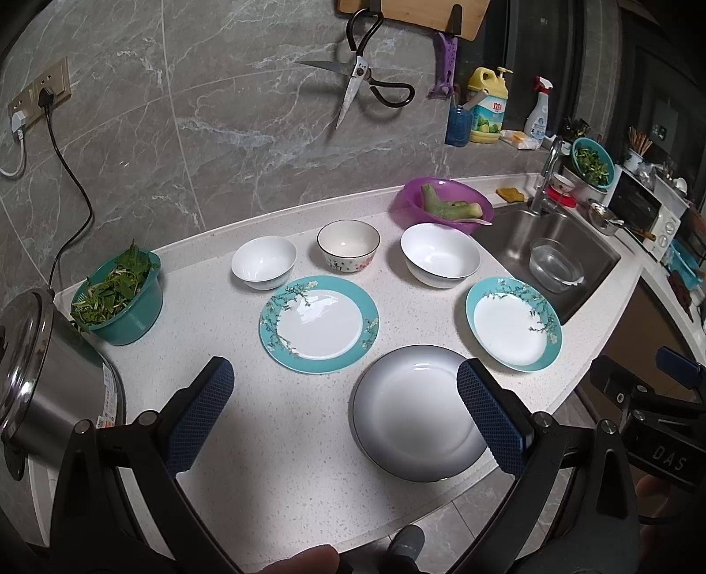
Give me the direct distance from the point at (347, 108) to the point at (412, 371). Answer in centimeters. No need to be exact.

43 cm

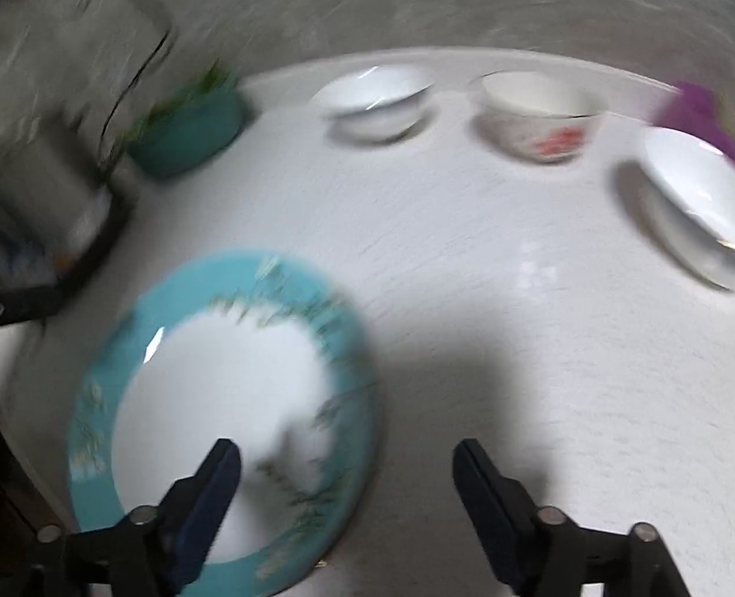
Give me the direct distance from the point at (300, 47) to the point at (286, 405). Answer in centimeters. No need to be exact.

45 cm

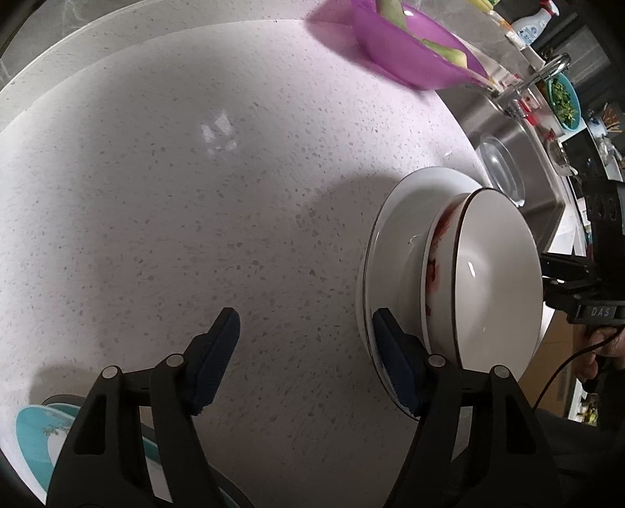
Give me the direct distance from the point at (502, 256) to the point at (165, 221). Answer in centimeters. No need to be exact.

21 cm

